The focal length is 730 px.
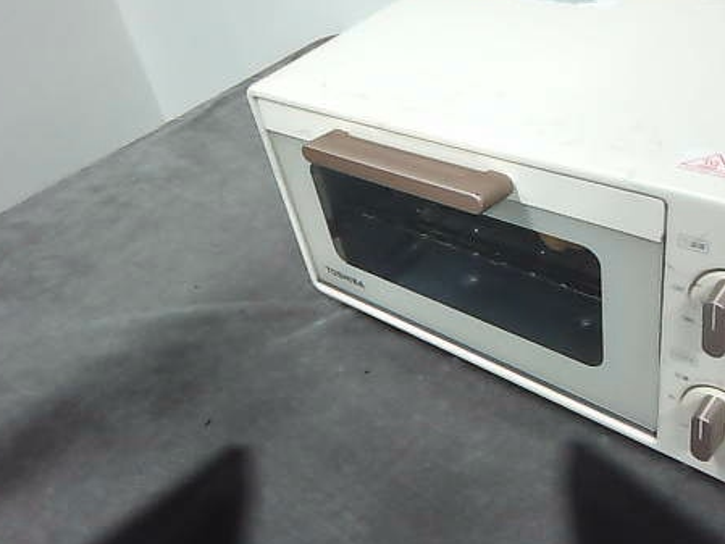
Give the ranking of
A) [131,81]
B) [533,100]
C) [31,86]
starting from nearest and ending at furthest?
1. [533,100]
2. [31,86]
3. [131,81]

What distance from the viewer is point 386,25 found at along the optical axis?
52.9cm

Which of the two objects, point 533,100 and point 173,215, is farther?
point 173,215

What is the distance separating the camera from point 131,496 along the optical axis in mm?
503

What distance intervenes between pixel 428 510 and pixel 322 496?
72mm

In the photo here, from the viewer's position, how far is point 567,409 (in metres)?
0.478

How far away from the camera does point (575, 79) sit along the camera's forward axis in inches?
15.78

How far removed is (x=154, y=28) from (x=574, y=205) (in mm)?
1336

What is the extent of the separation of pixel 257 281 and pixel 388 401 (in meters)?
0.206

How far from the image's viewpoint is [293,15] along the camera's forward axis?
3.872 ft

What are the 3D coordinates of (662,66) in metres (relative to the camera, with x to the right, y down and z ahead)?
(0.162, -0.111, 0.390)

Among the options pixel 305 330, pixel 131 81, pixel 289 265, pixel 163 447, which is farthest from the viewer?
pixel 131 81

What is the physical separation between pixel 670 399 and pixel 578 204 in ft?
0.393

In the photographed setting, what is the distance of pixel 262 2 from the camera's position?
3.975ft

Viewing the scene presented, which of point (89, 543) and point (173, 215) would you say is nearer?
point (89, 543)

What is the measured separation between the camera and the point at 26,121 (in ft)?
4.971

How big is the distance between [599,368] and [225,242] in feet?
1.404

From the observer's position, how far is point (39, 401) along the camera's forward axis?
601 mm

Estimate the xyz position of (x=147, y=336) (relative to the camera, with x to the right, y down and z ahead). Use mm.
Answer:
(-185, 56, 639)

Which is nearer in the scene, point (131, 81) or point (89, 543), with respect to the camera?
point (89, 543)

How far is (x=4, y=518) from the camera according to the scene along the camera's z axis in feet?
1.681

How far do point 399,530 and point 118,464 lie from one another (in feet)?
0.715

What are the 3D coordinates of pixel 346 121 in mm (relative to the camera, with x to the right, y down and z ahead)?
(-9, -90, 439)
